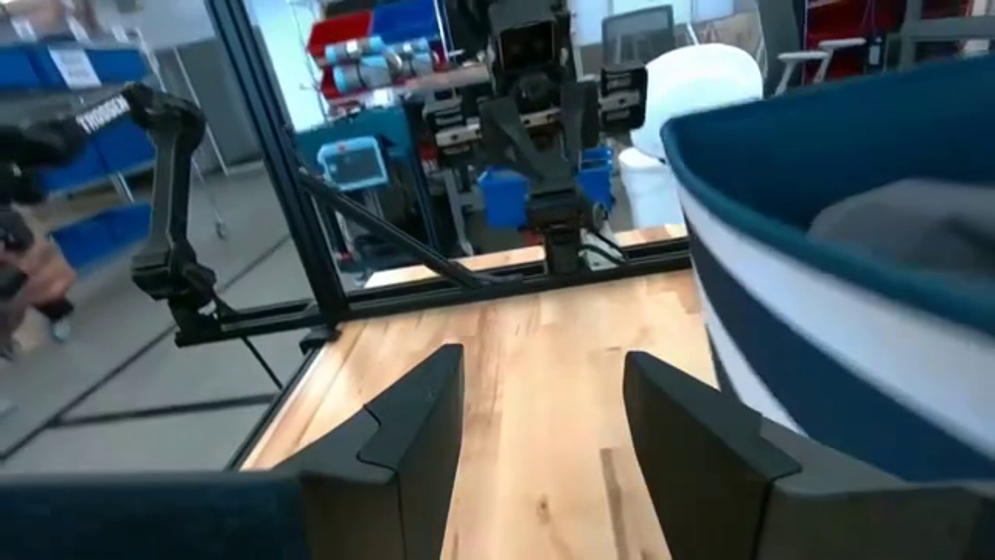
Q1. Determine whether the gripper is lined up with the bin located at 851,336 to a tolerance of 40 millimeters. Reply YES or NO.
A1. NO.

Q2. Where is the dark grey garment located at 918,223 left-right relative to the gripper fingers, and how far in millimetres? Leave out the unit. Positive means right.
A2. 219

Q3. how far in front of the tool tip is the bin located at 851,336, along the approach
In millimetres, please. Leave out the unit.
A3. 45

Q4. Guess how far the dark grey garment is from the lens. In millimetres, please. Leave out the unit.
A4. 274

